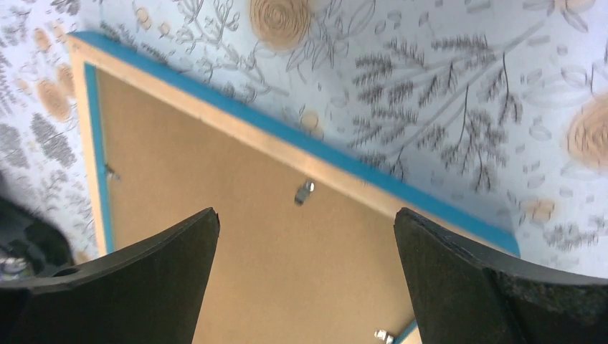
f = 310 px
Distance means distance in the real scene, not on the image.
> I want to know how far the point at [347, 165] is from the point at [293, 133].
~41 mm
> How much distance separates the camera from the point at [300, 269]?
~270 mm
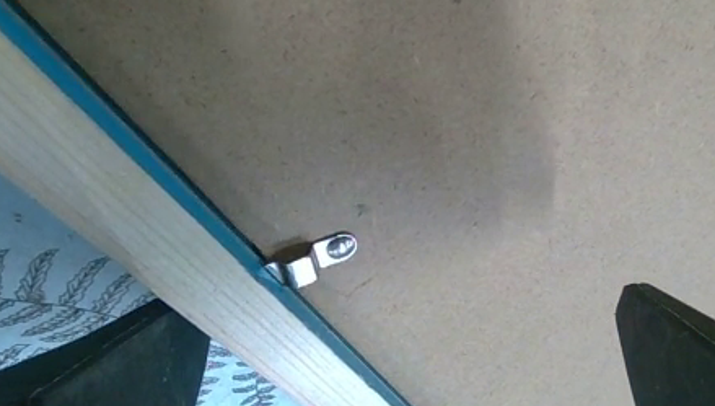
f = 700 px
> I want to know how far the point at [372, 165] is from the point at [245, 237].
~31 mm
> How much distance separates the camera from the point at [603, 36]?
~153 mm
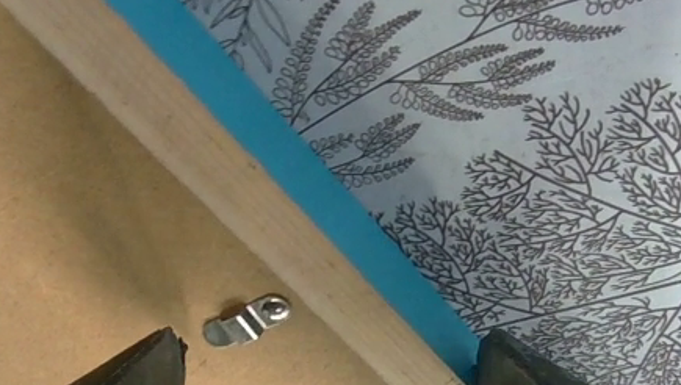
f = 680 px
> I want to know how far the point at [626, 146] is from the point at [90, 161].
~107 mm
> How much distance separates the camera from the point at [626, 146]?
~132 mm
